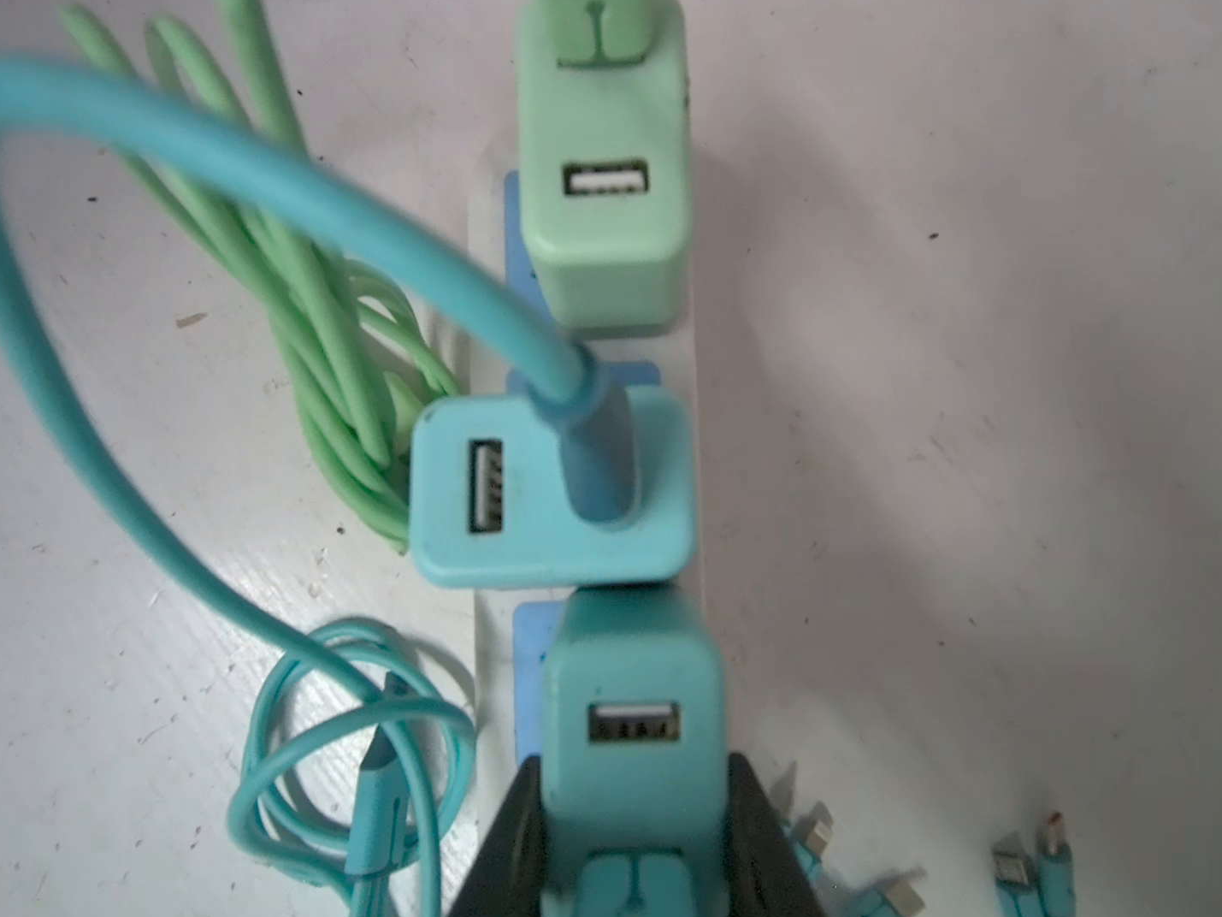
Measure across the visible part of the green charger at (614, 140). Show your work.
Real size ≈ 2.4 cm
Endpoints: (519, 142), (689, 139)
Size in the image = √((689 − 519)² + (142 − 139)²) = 170 px
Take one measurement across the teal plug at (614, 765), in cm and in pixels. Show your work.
Real size ≈ 2.4 cm
Endpoints: (541, 766), (725, 764)
Size in the image = √((725 − 541)² + (766 − 764)²) = 184 px
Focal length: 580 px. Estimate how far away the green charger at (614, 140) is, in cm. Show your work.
Depth = focal length × real size ÷ size in the image = 580 × 2.4 ÷ 170 = 8.2 cm
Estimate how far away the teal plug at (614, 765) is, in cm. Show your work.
Depth = focal length × real size ÷ size in the image = 580 × 2.4 ÷ 184 = 7.6 cm
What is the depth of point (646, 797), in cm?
7.4
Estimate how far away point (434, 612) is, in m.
0.14
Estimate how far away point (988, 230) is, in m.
0.15
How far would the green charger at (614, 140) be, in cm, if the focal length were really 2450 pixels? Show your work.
Depth = focal length × real size ÷ size in the image = 2450 × 2.4 ÷ 170 = 34.6 cm
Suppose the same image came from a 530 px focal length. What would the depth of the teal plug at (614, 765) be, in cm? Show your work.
Depth = focal length × real size ÷ size in the image = 530 × 2.4 ÷ 184 = 6.9 cm
